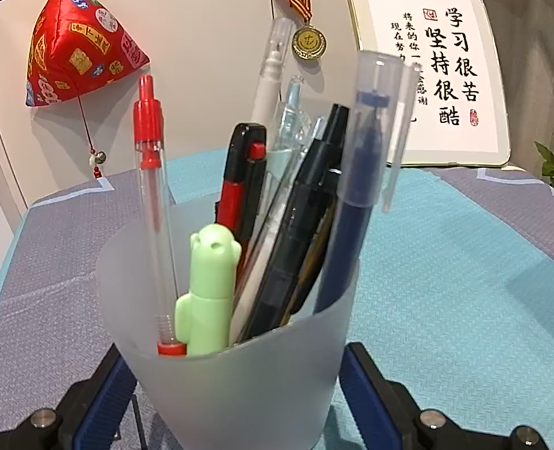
How far into the scene is the spot at (42, 128), counting from the camera?
(A) 16.0 centimeters
(B) 33.9 centimeters
(C) 49.3 centimeters
(D) 23.3 centimeters
(C) 49.3 centimeters

Which of the two, the spot at (139, 50) or the spot at (225, 115), is further from the camera?
(A) the spot at (139, 50)
(B) the spot at (225, 115)
(B) the spot at (225, 115)

From this vantage point, how far off is the spot at (276, 222)?
(A) 9.6 centimeters
(B) 5.4 centimeters
(A) 9.6 centimeters

I'd like to know how much farther the spot at (249, 4) is than the spot at (358, 208) from where the camera is.
(A) 97.6 centimeters
(B) 213.6 centimeters
(C) 44.6 centimeters
(C) 44.6 centimeters

What's the straight distance from the spot at (186, 434) over to the spot at (276, 222)?
(A) 7.0 centimeters
(B) 13.9 centimeters
(A) 7.0 centimeters

Looking at this photo, what's the depth of the spot at (186, 434)?
(A) 9.2 centimeters
(B) 26.7 centimeters
(C) 13.1 centimeters
(D) 18.7 centimeters
(A) 9.2 centimeters

